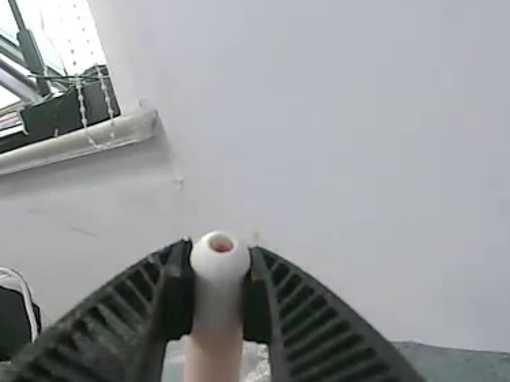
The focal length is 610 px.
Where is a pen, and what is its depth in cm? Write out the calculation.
Location: (214, 352)
Edge pixels: (186, 344), (243, 348)
Size in pixels = √((243 − 186)² + (348 − 344)²) = 57 px
Physical size ≈ 1.2 cm
Depth = focal length × physical size / size in pixels = 610 × 1.2 / 57 = 12.8 cm
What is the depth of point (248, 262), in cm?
12.5
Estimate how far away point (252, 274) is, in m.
0.120
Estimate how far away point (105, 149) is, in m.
0.883
